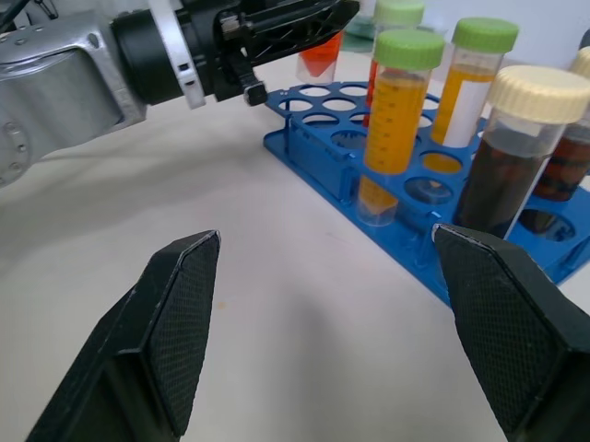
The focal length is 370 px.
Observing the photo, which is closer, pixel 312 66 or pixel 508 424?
pixel 508 424

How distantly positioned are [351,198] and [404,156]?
0.054 m

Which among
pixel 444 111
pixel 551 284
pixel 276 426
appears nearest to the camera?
pixel 551 284

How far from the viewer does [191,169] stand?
0.987 feet

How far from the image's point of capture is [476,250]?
8.0cm

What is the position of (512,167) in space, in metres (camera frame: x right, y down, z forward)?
(0.100, -0.024, 0.162)

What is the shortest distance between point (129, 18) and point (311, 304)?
0.581 ft

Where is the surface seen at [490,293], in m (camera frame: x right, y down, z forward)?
(0.040, 0.015, 0.073)

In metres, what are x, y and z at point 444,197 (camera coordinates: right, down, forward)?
(0.091, -0.014, 0.215)

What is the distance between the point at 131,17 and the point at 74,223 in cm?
13.6

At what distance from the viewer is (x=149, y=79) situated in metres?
0.192

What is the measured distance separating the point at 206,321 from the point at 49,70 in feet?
0.498

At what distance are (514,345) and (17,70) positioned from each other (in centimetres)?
21.1

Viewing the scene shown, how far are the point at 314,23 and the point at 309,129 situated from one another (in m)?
0.079

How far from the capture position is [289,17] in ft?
0.628

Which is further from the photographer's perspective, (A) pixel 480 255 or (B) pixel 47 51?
(B) pixel 47 51

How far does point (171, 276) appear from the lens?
7.0 cm

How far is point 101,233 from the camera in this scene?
23.5 centimetres

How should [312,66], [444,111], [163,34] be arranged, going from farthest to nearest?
[312,66]
[444,111]
[163,34]

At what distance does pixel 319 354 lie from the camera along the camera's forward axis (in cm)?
17.2

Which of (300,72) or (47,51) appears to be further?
(300,72)

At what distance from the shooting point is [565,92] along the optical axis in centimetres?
14.0

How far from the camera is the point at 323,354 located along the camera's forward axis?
172 millimetres
